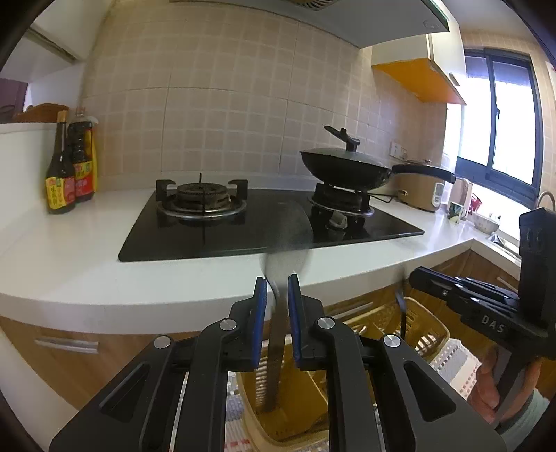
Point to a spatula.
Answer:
[287,250]

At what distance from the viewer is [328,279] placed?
275 millimetres

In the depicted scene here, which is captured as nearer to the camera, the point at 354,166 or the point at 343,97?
the point at 354,166

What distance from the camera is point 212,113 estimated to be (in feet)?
2.083

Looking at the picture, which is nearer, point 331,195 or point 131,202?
point 131,202

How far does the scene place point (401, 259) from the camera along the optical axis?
1.156ft

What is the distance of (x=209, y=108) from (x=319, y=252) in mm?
616

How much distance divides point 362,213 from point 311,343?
0.563 meters

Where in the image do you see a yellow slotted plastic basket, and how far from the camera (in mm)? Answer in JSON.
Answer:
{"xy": [422, 332], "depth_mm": 161}

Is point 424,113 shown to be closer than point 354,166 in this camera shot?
No

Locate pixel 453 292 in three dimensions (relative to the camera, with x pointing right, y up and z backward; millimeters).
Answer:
(144, -51, -125)

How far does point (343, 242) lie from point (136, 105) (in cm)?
75.3

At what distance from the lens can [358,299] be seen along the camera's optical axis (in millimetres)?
345

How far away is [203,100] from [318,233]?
59.5cm

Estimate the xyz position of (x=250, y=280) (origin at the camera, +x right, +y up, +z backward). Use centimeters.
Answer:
(-3.3, -6.0, -25.3)

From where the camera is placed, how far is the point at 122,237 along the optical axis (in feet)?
0.969

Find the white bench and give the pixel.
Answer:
[70, 257]

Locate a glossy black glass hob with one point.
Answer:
[264,226]

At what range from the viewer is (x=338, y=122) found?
833 millimetres

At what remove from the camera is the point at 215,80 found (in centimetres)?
58.6

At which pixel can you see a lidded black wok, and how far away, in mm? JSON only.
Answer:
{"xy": [342, 167], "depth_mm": 512}

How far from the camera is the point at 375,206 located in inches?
30.23
